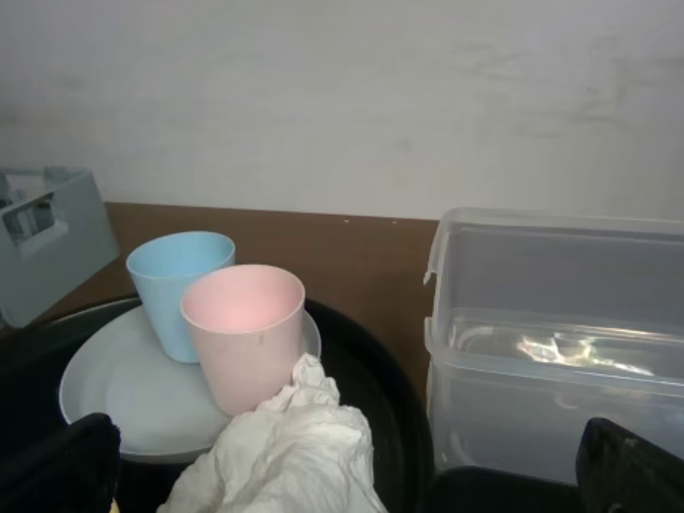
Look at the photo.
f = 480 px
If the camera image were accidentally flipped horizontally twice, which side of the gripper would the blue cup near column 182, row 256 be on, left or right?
left
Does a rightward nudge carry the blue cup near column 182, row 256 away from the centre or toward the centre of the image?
toward the centre
